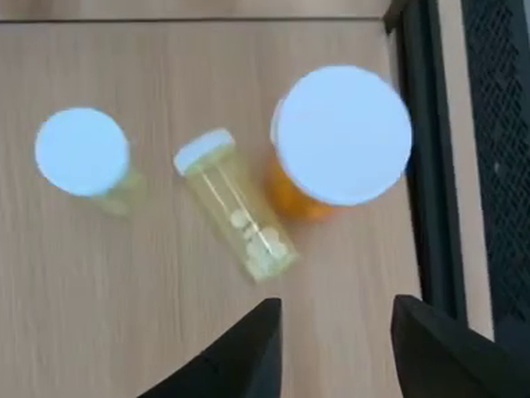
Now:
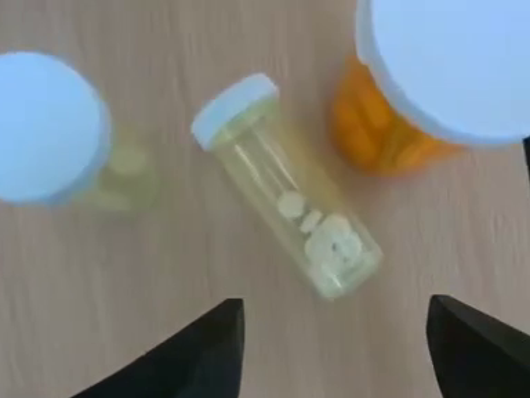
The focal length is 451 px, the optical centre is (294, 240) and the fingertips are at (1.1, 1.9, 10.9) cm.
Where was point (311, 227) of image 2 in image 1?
[251, 235]
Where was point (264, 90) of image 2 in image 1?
[225, 140]
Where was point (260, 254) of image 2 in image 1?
[215, 250]
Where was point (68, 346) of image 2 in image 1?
[71, 306]
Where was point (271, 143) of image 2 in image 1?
[228, 175]
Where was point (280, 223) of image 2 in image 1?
[231, 230]
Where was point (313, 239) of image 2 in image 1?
[253, 243]
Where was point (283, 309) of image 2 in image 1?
[229, 289]
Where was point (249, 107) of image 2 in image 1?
[214, 149]
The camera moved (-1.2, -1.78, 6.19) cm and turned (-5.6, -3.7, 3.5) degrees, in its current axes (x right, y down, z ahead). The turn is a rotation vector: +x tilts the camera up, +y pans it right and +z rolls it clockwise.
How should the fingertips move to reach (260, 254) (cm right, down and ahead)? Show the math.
Same point in image 1: (215, 250)
Lens distortion: small
With the camera's turn undone = (215, 250) rotated by (5.6, 3.7, -3.5) degrees = (244, 210)
Parallax in y = 210 - 254 = -44 px
Pixels from centre = 210 - 240 = -30 px
Depth = (focal length * move down - pixels from centre * move ahead) / parallax = (451 * (-1.78) - (-30) * 6.19) / (-44) = (-802.78 - (-185.7)) / (-44) = -617.08 / (-44) = 14.0 cm
Right of the camera = (x - centre x) * depth / focal length = (260 - 294) * 14.0 / 451 = -1.1 cm
Down from the camera = (y - centre y) * depth / focal length = (254 - 240) * 14.0 / 451 = 0.4 cm
From the fingertips = (right, down, depth) - fingertips = (-1.1, 0.4, 14.0) - (1.1, 1.9, 10.9) = (-2.2, -1.5, 3.1) cm
Is that point where the fingertips would close? no
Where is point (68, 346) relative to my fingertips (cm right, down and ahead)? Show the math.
Same point in image 1: (71, 306)
Lens distortion: small
With the camera's turn undone = (71, 306) rotated by (5.6, 3.7, -3.5) degrees = (111, 272)
Parallax in y = 272 - 346 = -74 px
Pixels from centre = 272 - 240 = 32 px
Depth = (focal length * move down - pixels from centre * move ahead) / parallax = (451 * (-1.78) - 32 * 6.19) / (-74) = (-802.78 - 198.08) / (-74) = -1000.86 / (-74) = 13.5 cm
Right of the camera = (x - centre x) * depth / focal length = (68 - 294) * 13.5 / 451 = -6.8 cm
Down from the camera = (y - centre y) * depth / focal length = (346 - 240) * 13.5 / 451 = 3.2 cm
From the fingertips = (right, down, depth) - fingertips = (-6.8, 3.2, 13.5) - (1.1, 1.9, 10.9) = (-7.9, 1.3, 2.6) cm
Is that point where the fingertips would close? no
